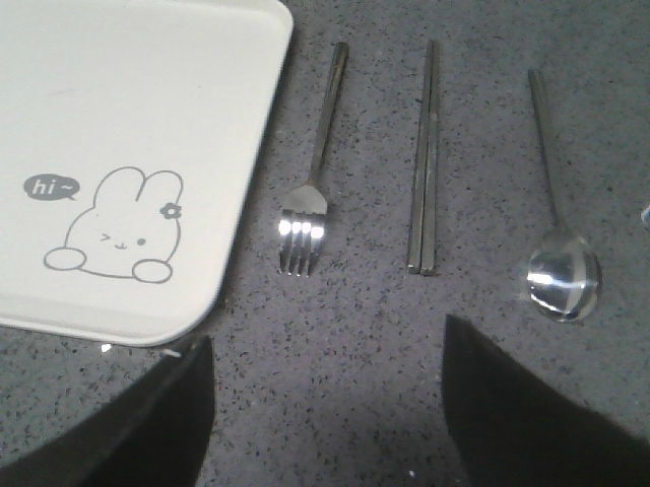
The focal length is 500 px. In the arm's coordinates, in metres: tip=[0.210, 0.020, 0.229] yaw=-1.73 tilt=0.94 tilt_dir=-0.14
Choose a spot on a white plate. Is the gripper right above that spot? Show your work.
White plate: at (136, 100)
Where the gripper would land: (340, 458)
Offset right in the picture ≈ -0.125 m
Offset up in the picture ≈ 0.214 m
Picture right, in the arm's axes = (cos(yaw), sin(yaw)) = (cos(-1.73), sin(-1.73)) = (-0.159, -0.987)
Picture up, in the arm's axes = (-sin(yaw), cos(yaw)) = (0.987, -0.159)
Move = offset right * picture right + offset up * picture up = -0.125 * (-0.159, -0.987) + 0.214 * (0.987, -0.159) = (0.231, 0.089) m
New position = tip + move = (0.210, 0.020) + (0.231, 0.089) = (0.441, 0.109) m
Distance to move = sqrt(0.231^2 + 0.089^2) = 0.248 m
Lined up (within 0.02 m)? 0.248 >= 0.02, so no
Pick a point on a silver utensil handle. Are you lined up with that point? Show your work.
Silver utensil handle: at (341, 48)
Where the gripper would land: (340, 458)
Offset right in the picture ≈ 0.008 m
Offset up in the picture ≈ 0.265 m
Picture right, in the arm's axes = (cos(yaw), sin(yaw)) = (cos(-1.73), sin(-1.73)) = (-0.159, -0.987)
Picture up, in the arm's axes = (-sin(yaw), cos(yaw)) = (0.987, -0.159)
Move = offset right * picture right + offset up * picture up = 0.008 * (-0.159, -0.987) + 0.265 * (0.987, -0.159) = (0.260, -0.050) m
New position = tip + move = (0.210, 0.020) + (0.260, -0.050) = (0.470, -0.030) m
Distance to move = sqrt(0.260^2 + (-0.050)^2) = 0.265 m
Lined up (within 0.02 m)? 0.265 >= 0.02, so no
